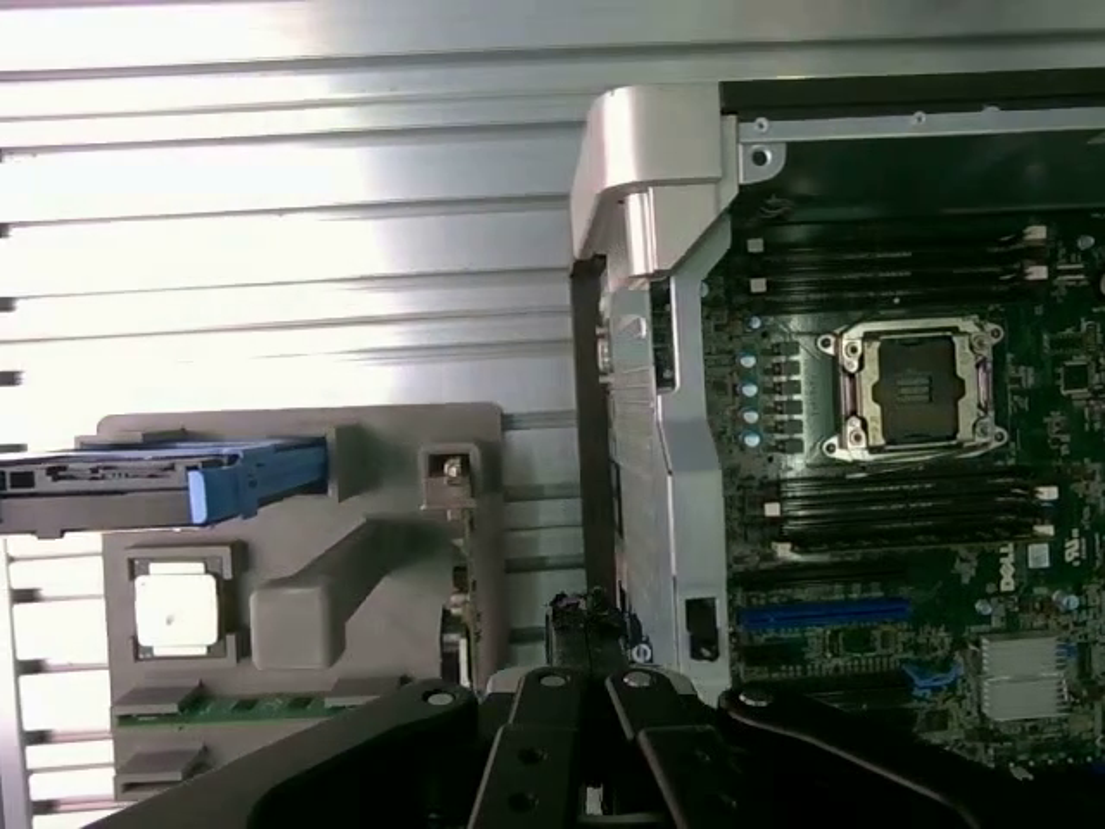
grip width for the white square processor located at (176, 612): 1.7 inches
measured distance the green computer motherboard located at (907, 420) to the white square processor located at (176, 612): 15.7 inches
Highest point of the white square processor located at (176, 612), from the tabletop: 0.9 inches
